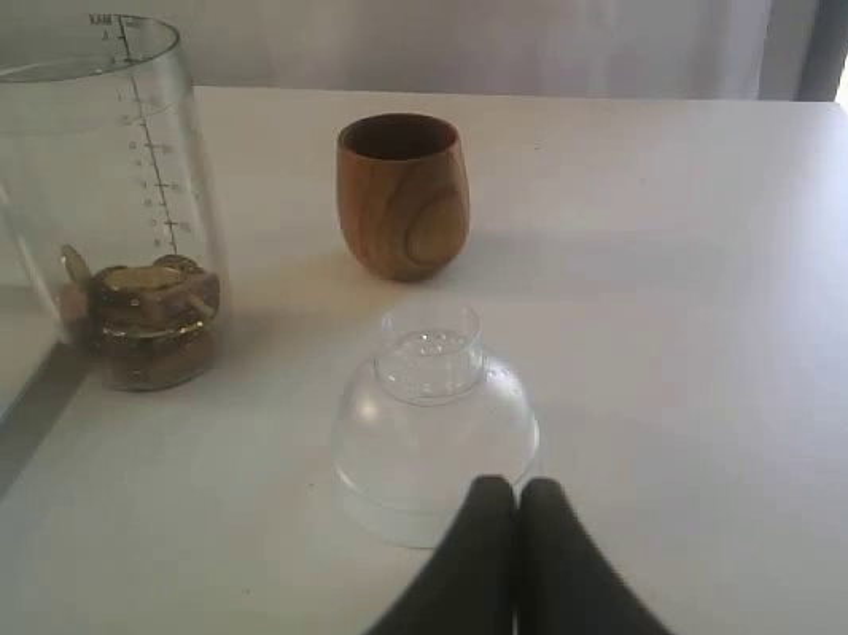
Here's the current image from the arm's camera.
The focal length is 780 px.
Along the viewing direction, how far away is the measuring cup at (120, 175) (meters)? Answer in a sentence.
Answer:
From the viewpoint of this photo, the measuring cup at (120, 175) is 0.310 meters away.
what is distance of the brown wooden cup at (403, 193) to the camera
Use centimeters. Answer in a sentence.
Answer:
The brown wooden cup at (403, 193) lies at roughly 40.6 centimeters from the camera.
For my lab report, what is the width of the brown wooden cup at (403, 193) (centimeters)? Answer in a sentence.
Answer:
The span of the brown wooden cup at (403, 193) from edge to edge is 7.2 centimeters.
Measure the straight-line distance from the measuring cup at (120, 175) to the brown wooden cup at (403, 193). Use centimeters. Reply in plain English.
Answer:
Straight-line distance, the measuring cup at (120, 175) to the brown wooden cup at (403, 193): 13.8 centimeters.
